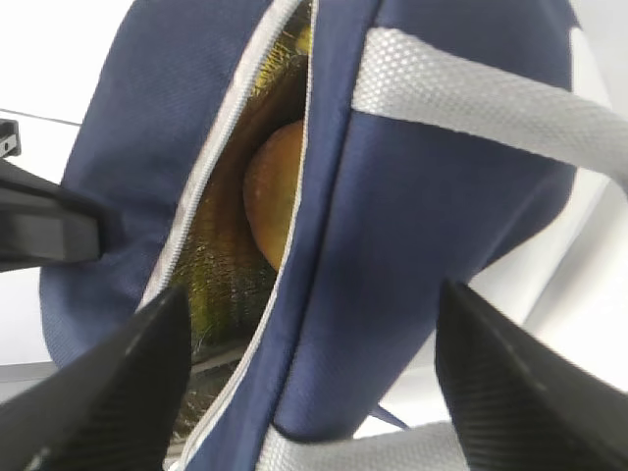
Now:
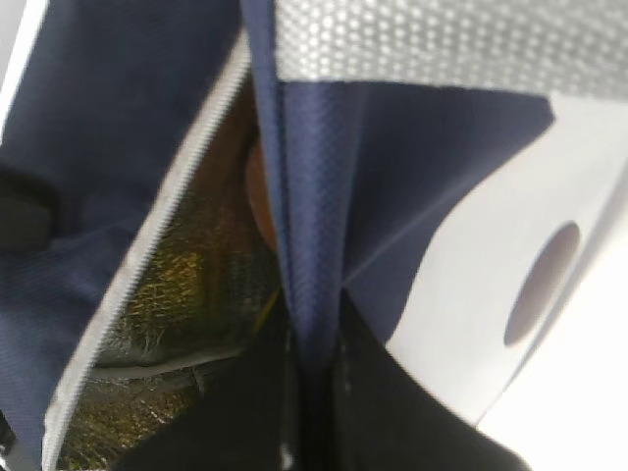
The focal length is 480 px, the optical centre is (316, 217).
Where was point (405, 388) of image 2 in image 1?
on the gripper
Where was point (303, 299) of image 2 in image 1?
moved
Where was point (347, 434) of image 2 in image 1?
on the gripper
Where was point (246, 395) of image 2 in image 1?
on the gripper
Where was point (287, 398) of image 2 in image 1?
on the gripper
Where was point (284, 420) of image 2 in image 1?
on the gripper
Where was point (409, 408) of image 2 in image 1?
on the gripper
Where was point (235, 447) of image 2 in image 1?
on the gripper
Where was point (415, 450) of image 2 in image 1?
on the gripper
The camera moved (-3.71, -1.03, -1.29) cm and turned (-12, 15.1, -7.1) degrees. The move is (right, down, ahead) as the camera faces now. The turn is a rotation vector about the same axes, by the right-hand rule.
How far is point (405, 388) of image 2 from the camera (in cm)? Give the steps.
In image 1: it moves with the camera, so can't triangulate
Depth ≈ 7.5 cm
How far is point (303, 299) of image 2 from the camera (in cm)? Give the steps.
In image 1: it moved, so can't triangulate
Depth ≈ 8.8 cm
